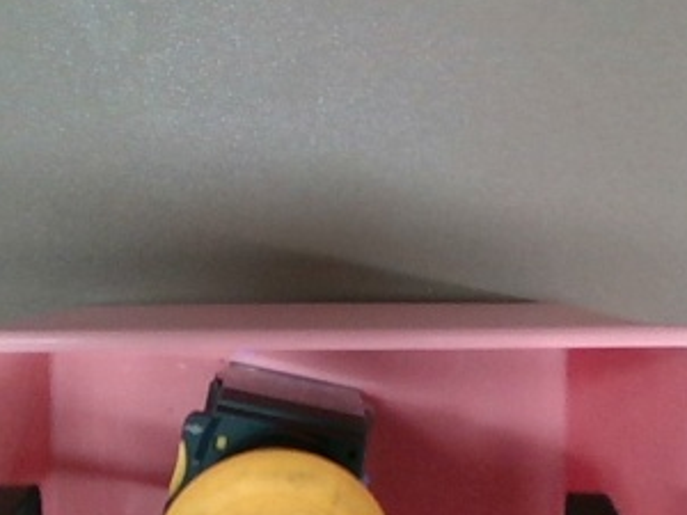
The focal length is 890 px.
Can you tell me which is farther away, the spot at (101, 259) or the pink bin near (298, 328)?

The spot at (101, 259) is deeper.

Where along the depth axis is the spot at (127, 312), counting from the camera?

About 201 mm from the camera.

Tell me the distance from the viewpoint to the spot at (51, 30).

Around 210 mm.

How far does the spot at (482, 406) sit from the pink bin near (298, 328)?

Around 72 mm, point to point.

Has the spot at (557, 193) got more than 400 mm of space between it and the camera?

no

